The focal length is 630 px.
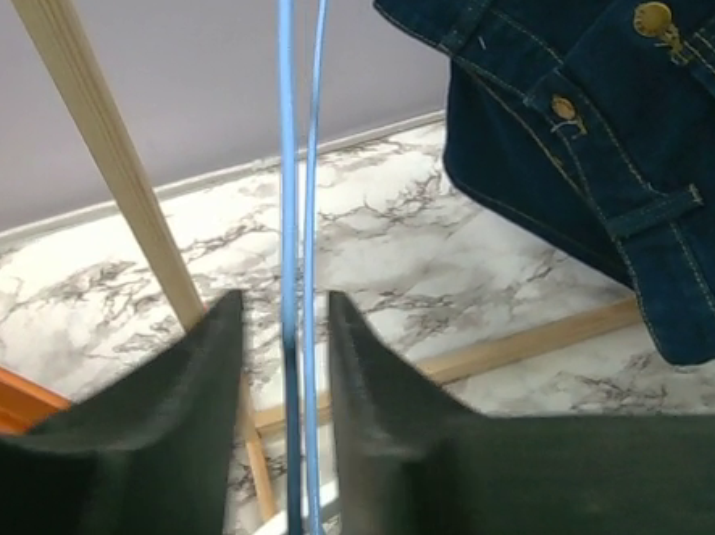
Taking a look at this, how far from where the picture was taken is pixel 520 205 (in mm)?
538

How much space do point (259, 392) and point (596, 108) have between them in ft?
1.262

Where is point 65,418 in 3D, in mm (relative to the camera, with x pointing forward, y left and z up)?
(76, 36, -19)

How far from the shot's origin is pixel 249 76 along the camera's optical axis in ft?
2.116

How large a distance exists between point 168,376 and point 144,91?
23.05 inches

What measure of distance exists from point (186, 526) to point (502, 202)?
19.54 inches

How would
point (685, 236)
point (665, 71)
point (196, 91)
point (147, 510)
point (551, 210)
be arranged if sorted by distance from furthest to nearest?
point (196, 91) → point (551, 210) → point (685, 236) → point (665, 71) → point (147, 510)

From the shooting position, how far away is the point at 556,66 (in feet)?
1.201

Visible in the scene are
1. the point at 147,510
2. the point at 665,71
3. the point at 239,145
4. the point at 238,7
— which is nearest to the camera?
the point at 147,510

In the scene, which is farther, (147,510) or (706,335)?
(706,335)

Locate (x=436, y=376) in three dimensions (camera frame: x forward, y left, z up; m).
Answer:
(0.595, -0.071, -0.099)

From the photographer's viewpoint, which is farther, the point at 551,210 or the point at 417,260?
the point at 417,260

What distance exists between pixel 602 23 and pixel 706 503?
13.77 inches

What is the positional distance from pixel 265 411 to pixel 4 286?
334 millimetres

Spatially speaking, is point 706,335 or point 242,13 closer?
point 706,335

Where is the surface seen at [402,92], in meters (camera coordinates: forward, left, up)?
(0.748, -0.053, 0.209)

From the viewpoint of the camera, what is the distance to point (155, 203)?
26.7 centimetres

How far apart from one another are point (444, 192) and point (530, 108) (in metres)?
0.309

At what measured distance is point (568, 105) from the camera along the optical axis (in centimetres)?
37.8

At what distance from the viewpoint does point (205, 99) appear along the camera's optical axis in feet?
2.127

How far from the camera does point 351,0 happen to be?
61.5 centimetres

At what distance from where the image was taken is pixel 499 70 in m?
0.400

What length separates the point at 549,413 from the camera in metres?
0.590
